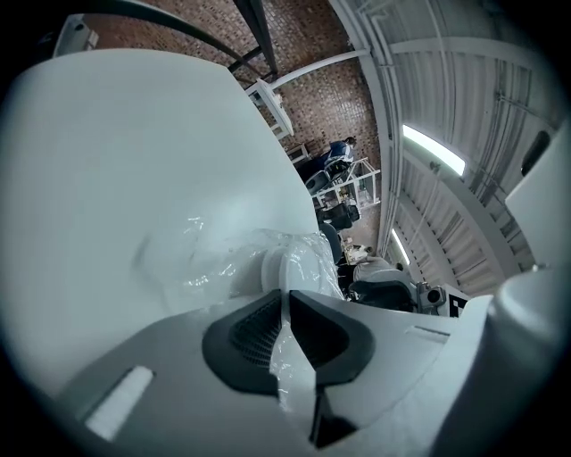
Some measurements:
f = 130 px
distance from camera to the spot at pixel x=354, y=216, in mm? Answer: 2271 millimeters
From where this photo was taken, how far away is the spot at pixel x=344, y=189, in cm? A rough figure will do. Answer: 286 centimeters
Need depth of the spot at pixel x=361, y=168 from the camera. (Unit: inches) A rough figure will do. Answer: 107 inches
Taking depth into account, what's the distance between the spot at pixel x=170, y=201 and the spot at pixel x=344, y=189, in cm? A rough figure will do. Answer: 323 centimeters
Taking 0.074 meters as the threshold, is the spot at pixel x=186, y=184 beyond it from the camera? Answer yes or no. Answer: yes
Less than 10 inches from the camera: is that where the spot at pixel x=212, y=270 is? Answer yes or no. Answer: yes
